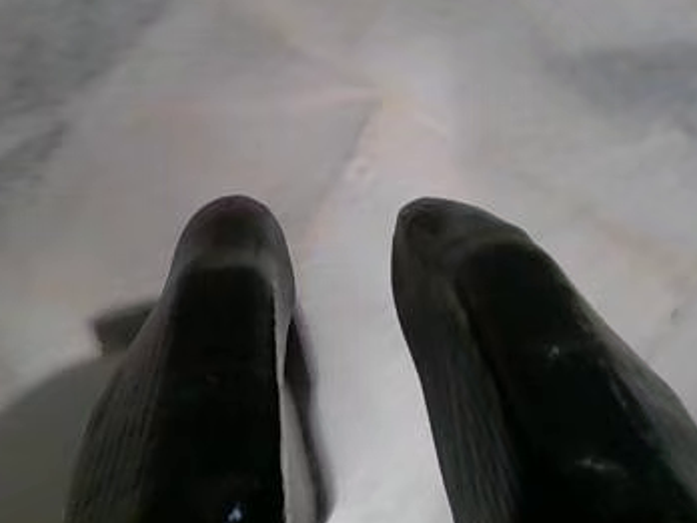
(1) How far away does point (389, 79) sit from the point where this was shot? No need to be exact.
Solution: ~62 cm.
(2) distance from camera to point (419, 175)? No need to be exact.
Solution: ~63 cm.
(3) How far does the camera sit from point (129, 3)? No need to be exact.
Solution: ~60 cm.
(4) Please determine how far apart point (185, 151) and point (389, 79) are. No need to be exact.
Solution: ~17 cm.
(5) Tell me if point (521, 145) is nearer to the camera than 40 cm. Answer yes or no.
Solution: No.
